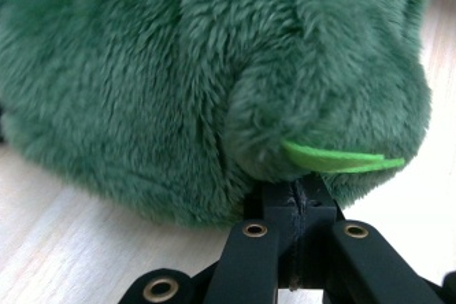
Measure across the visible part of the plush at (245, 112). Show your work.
Physical size ≈ 11.1 cm
Opposite edges: (3, 112), (429, 112)
Size in pixels = 429 − 3 = 426 px
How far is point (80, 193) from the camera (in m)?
0.11
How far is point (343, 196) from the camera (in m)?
0.10
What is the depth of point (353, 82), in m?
0.08
